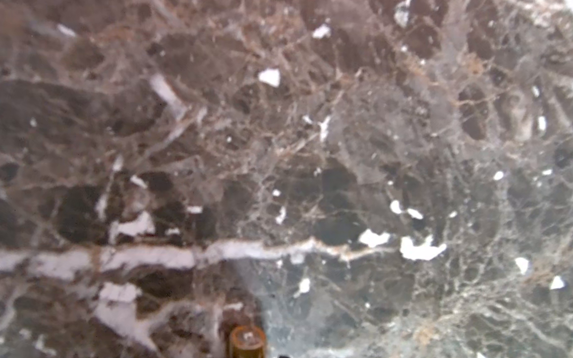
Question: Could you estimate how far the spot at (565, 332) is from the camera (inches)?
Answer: 6.9 inches from the camera.

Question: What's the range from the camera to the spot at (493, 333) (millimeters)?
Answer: About 151 millimeters from the camera.

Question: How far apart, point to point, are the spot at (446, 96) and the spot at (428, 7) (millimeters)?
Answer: Close to 28 millimeters.

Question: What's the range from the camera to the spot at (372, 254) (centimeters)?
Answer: It's about 11.7 centimeters away.

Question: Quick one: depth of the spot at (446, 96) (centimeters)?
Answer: Its depth is about 12.3 centimeters.

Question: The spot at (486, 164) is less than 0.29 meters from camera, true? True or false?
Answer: True

